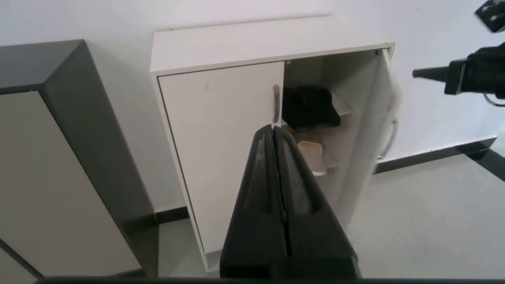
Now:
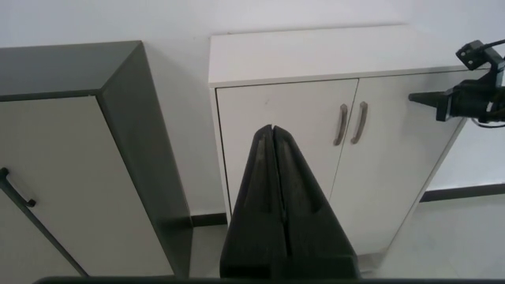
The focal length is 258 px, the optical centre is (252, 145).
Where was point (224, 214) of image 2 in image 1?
[185, 207]
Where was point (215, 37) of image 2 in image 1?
[158, 33]
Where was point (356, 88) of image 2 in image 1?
[283, 70]
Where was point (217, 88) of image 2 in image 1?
[159, 77]
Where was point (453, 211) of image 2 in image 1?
[394, 180]
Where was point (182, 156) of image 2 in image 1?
[139, 153]
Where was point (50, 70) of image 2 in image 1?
out of view
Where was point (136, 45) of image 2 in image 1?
[78, 43]
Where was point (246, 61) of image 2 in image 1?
[186, 52]
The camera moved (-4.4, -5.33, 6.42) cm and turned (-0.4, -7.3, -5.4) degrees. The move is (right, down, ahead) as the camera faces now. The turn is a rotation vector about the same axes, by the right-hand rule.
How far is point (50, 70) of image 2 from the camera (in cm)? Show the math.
Match in image 1: out of view, so can't triangulate
Estimated depth ~ 56.2 cm
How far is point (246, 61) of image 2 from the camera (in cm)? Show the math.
Match in image 1: (186, 52)
Lens distortion: small
Corrected for the turn = (186, 52) rotated by (0.4, 7.3, 5.4) degrees = (229, 48)
Shift in x = 229 - 246 = -17 px
Pixels from centre = 229 - 252 = -23 px
Depth = (focal length * move right - pixels from centre * move ahead) / shift = (258 * (-4.4) - (-23) * 6.42) / (-17) = (-1135.2 - (-147.66)) / (-17) = -987.54 / (-17) = 58.1 cm
